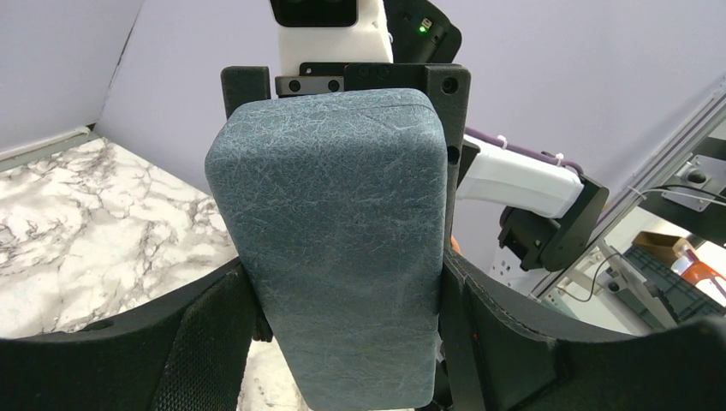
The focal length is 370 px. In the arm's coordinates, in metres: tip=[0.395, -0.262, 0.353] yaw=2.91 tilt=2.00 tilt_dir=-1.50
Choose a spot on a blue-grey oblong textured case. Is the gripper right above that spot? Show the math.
Blue-grey oblong textured case: pixel (326, 164)
Where the gripper would land: below the picture
Offset right in the picture ≈ -0.029 m
Offset up in the picture ≈ -0.039 m (measured in the arm's xy plane; from this camera angle, the point appears above the landing spot)
Picture right, in the arm's axes = (cos(yaw), sin(yaw)) = (cos(2.91), sin(2.91)) = (-0.973, 0.230)
Picture up, in the arm's axes = (-sin(yaw), cos(yaw)) = (-0.230, -0.973)
Move = offset right × picture right + offset up × picture up = -0.029 × (-0.973, 0.230) + (-0.039) × (-0.230, -0.973) = (0.037, 0.031) m
New position = tip + move = (0.395, -0.262) + (0.037, 0.031) = (0.432, -0.231) m
Distance to move = √(0.037² + 0.031²) = 0.048 m
Lined up (within 0.02 m)? 0.048 ≥ 0.02, so no
